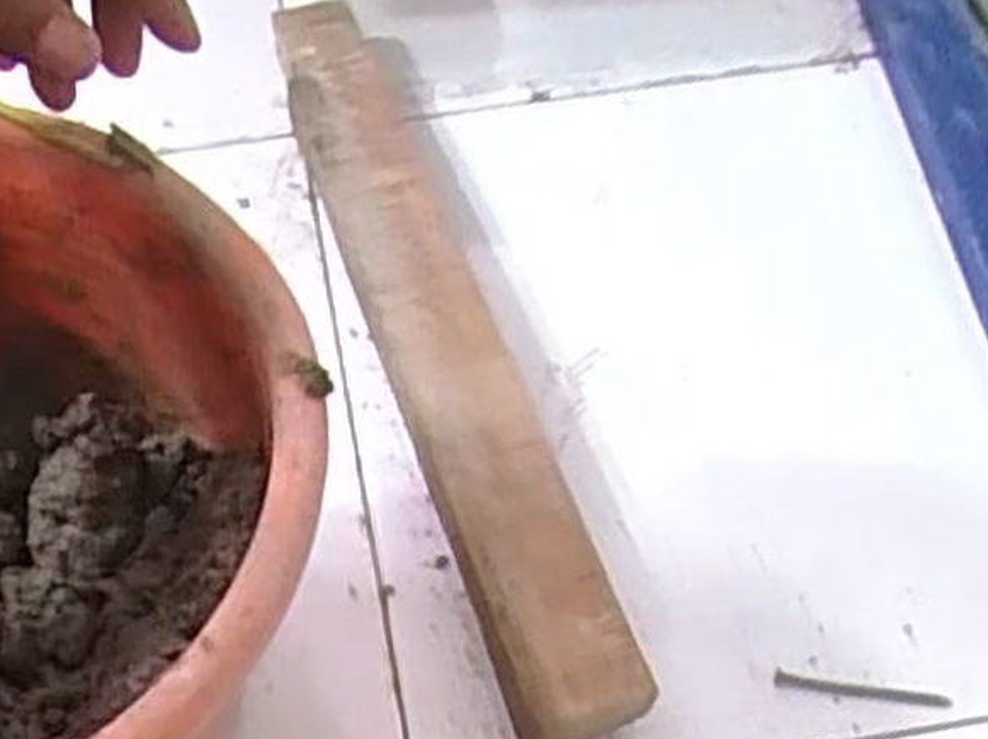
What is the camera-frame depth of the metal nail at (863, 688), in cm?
53.8
